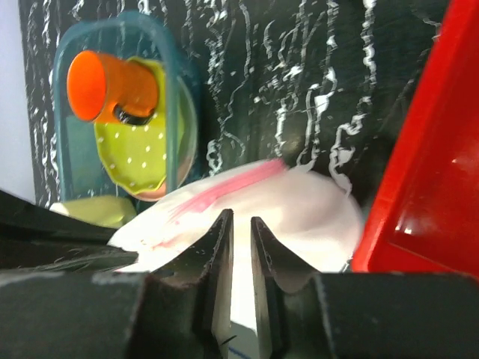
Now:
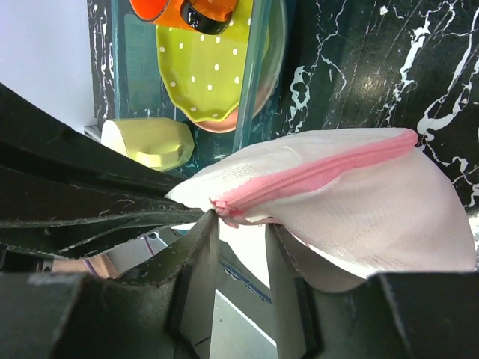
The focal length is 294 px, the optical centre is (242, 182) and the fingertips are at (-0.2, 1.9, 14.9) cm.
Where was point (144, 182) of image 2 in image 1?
[89, 235]
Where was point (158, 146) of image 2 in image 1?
[103, 219]
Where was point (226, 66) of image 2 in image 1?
[155, 147]
